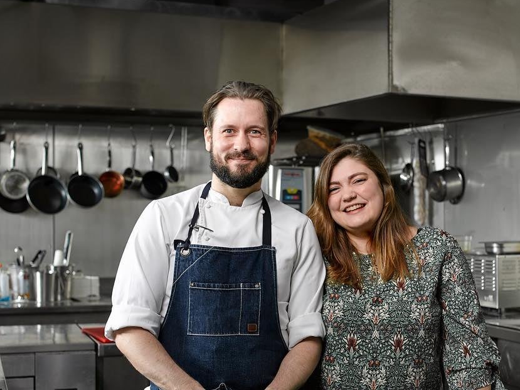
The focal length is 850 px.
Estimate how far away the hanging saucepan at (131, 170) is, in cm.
625.0
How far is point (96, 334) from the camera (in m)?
4.371
